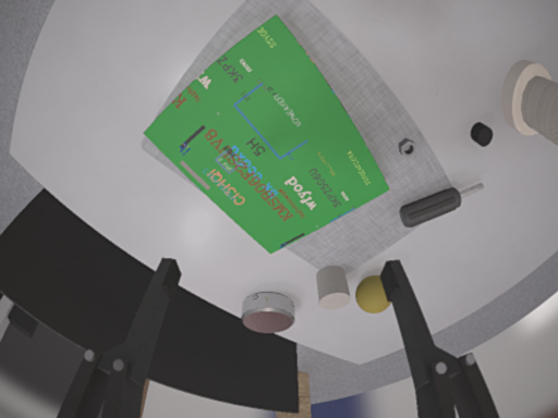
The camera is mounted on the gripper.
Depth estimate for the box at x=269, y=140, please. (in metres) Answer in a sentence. Along the camera's viewing axis, the box at x=269, y=140 is 0.204 metres out.
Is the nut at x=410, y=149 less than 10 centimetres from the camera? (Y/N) N
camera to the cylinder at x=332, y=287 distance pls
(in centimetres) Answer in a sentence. The cylinder at x=332, y=287 has a depth from the camera of 30.6 centimetres.
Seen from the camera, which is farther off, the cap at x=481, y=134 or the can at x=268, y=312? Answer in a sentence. Between the can at x=268, y=312 and the cap at x=481, y=134, the one that lies farther from the camera is the can.
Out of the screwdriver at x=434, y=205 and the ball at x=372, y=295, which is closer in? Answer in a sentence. Depth-wise, of the screwdriver at x=434, y=205 and the ball at x=372, y=295, the nearer is the screwdriver.
